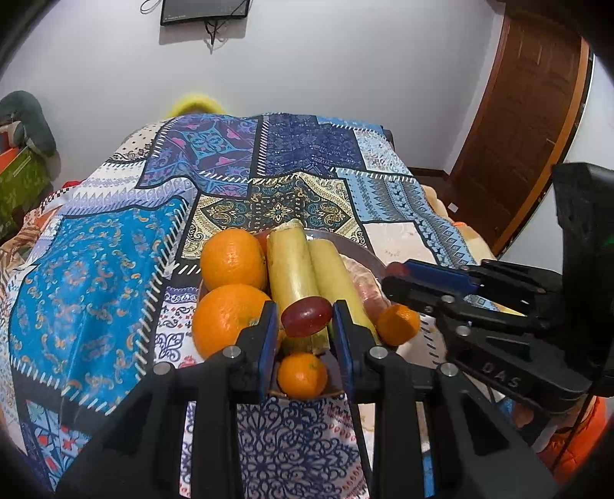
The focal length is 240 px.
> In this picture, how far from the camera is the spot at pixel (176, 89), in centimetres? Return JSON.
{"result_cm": 81.0}
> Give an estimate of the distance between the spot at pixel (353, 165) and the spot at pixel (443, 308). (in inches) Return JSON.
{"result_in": 14.7}
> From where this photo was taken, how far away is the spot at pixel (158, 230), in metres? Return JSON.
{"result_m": 0.225}
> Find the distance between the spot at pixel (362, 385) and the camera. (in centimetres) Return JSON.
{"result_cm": 6.5}
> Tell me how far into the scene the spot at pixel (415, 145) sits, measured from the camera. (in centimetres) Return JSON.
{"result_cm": 159.3}
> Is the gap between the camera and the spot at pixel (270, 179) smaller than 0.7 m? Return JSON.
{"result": true}
